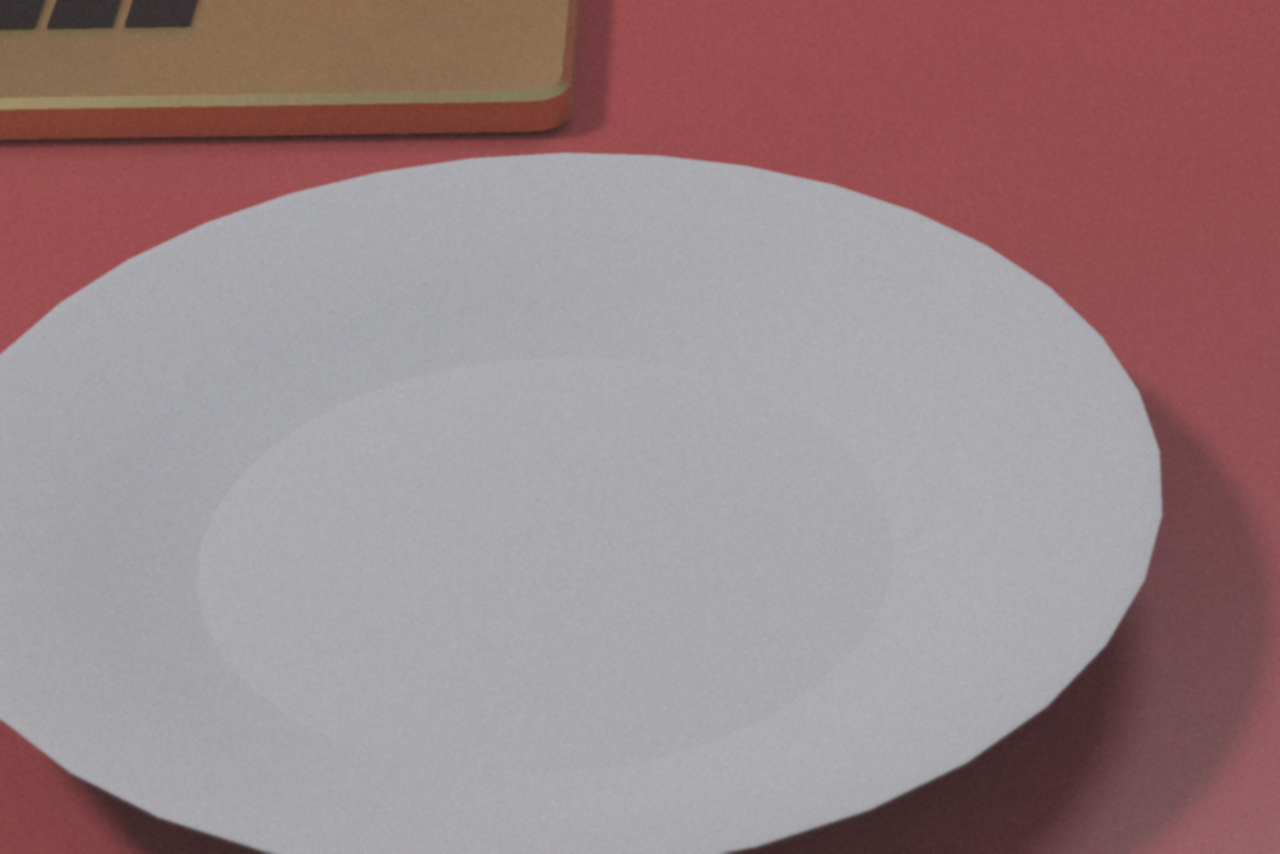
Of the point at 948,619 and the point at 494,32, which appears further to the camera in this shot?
the point at 494,32

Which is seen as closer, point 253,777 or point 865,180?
point 253,777

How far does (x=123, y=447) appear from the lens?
657 mm

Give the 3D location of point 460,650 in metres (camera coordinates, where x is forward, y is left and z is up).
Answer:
(0.613, 0.033, -0.041)

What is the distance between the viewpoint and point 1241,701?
23.62 inches

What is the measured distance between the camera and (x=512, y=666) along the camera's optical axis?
1.996 feet

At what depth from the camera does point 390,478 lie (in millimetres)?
659

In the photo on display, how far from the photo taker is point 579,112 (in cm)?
78.8

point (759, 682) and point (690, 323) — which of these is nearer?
point (759, 682)

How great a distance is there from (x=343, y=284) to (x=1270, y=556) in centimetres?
20.2

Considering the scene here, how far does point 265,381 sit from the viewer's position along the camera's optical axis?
2.235ft

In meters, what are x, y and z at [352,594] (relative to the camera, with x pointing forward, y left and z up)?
(0.628, 0.054, -0.032)

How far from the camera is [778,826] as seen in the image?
1.768 feet

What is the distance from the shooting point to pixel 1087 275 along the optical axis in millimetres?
721

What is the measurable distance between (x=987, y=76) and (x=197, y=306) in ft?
0.704

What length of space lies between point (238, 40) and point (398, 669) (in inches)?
9.45

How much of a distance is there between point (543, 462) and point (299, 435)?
51 millimetres
